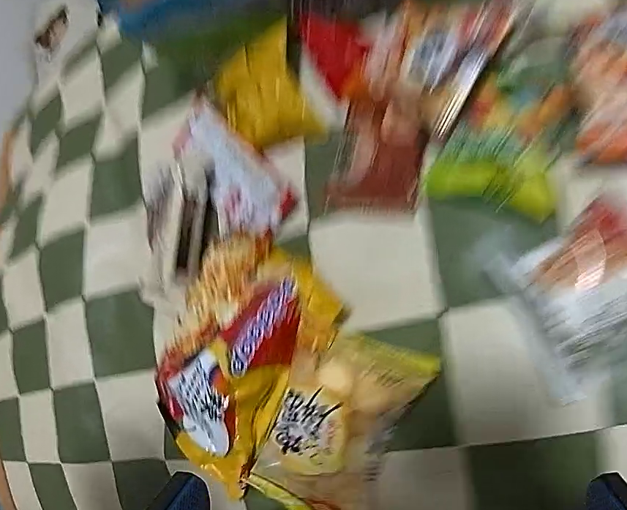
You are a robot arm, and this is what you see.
Operator: How far away does point column 572, row 0 sit from the point where this was shot, in centimeters? A rough figure will do. Digits only.
Robot: 22
Operator: Has point column 560, row 384 got more than 43 centimetres of space between it and the camera? Write 1 for yes and 0 for no.
Robot: 0
Operator: How much distance separates the camera from point column 184, row 169, in centimeters? A rough figure will do. Digits only.
Robot: 33
Operator: how far away is point column 134, row 174 from the camera in this shot
Report lengths in centimeters. A rough figure will do. Digits only.
Robot: 37
Operator: Estimate the real-world distance between point column 86, row 443 and point column 184, row 169. Report lengths in centimeters. A rough figure will do. Digits only.
Robot: 25
Operator: what is distance of point column 264, row 296 to the camera
Report lengths in centimeters. A rough figure will do. Digits only.
Robot: 25
Operator: Report the depth value at point column 583, row 443. Report lengths in centimeters. A rough figure will do. Digits only.
Robot: 18
